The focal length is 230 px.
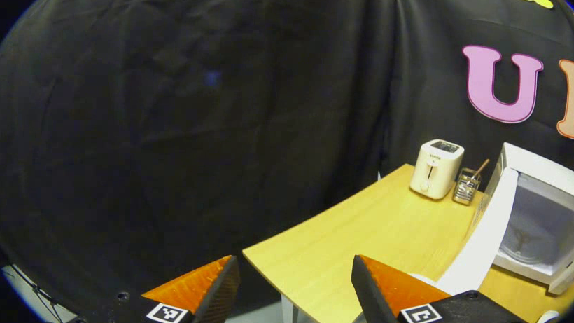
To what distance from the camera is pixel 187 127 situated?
1.433 feet

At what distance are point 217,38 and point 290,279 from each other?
570 mm

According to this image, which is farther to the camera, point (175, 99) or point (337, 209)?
point (337, 209)

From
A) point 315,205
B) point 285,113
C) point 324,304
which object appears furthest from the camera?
point 315,205

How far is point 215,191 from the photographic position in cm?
51.3

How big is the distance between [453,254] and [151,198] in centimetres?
68.5

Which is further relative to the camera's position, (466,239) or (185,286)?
(466,239)

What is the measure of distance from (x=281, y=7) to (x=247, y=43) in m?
0.169

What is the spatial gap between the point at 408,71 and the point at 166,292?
100.1 cm

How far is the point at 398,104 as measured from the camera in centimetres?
81.2

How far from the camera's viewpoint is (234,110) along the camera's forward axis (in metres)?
0.486

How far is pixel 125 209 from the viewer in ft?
1.290

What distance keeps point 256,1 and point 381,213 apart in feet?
2.283

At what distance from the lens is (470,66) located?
1.742 ft

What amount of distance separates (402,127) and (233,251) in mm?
815

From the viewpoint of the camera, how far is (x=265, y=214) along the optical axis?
24.44 inches

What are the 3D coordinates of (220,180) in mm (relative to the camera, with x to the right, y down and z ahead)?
(-158, 51, 514)

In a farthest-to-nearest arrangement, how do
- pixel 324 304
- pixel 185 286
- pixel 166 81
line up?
pixel 166 81, pixel 324 304, pixel 185 286

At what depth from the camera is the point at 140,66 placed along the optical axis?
13.32 inches

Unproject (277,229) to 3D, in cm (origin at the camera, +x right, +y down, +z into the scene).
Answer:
(-3.1, 23.8, 66.3)

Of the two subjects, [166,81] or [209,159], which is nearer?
[166,81]

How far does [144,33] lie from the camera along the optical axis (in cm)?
31.6

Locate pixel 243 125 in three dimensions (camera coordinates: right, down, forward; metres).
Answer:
(-0.103, -0.096, 0.509)
